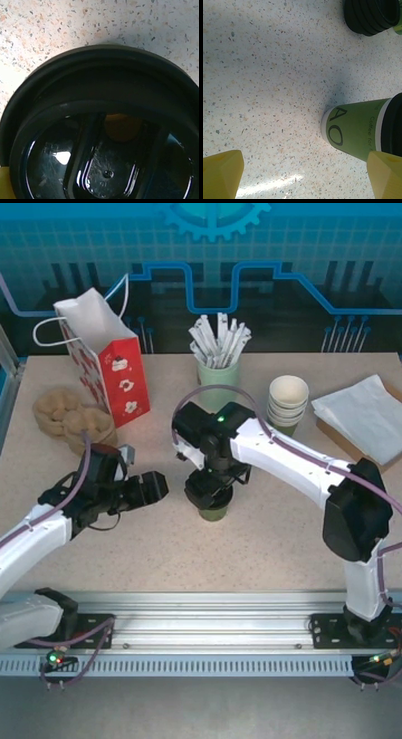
* **offset to the lid at 110,143, gripper frame:** Right by 0 mm, up by 21 mm and back by 4 mm.
